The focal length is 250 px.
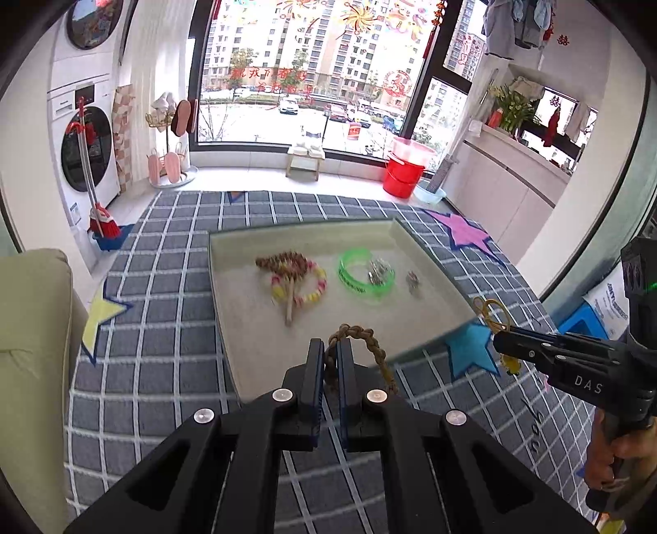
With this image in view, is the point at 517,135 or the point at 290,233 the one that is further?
the point at 517,135

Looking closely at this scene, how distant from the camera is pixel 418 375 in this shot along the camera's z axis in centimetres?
24.3

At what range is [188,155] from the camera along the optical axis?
1510 millimetres

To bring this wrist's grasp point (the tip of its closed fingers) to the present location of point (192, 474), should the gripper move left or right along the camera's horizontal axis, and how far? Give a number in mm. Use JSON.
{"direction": "left", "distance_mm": 31}

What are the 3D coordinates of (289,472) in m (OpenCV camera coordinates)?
(-0.033, 0.149, 0.154)

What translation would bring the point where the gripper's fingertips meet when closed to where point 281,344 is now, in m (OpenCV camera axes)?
(-0.047, 0.026, 0.103)

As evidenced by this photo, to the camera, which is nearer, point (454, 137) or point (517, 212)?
point (517, 212)

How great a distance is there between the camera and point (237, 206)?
0.387 metres

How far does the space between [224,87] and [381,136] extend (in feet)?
4.392

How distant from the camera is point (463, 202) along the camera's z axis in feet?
6.127

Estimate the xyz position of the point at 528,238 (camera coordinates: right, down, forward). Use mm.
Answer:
(1263, -269, 1244)

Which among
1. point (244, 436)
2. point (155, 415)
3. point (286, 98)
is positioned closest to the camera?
point (244, 436)

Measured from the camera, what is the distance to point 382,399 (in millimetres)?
72

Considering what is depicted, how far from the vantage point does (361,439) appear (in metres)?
0.062

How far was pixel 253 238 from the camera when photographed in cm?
30.6

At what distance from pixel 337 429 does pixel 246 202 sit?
0.366m

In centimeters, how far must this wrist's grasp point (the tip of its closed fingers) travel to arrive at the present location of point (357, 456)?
12.2

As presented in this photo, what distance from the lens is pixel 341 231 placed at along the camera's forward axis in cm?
36.2

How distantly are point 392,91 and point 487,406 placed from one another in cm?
217.1

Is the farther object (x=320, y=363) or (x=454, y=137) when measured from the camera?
(x=454, y=137)

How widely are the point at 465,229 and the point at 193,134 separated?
6.403ft

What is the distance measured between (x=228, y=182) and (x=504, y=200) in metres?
1.958

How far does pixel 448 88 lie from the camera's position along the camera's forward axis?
1.527m

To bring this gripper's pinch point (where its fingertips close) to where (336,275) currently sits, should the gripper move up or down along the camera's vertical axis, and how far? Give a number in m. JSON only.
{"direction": "up", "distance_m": 0.042}

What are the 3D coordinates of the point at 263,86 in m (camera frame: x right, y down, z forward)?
(-0.504, -1.438, 1.418)

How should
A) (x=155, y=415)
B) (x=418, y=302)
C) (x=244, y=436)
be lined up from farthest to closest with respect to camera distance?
(x=418, y=302)
(x=155, y=415)
(x=244, y=436)

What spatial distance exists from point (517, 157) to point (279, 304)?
189.6 cm
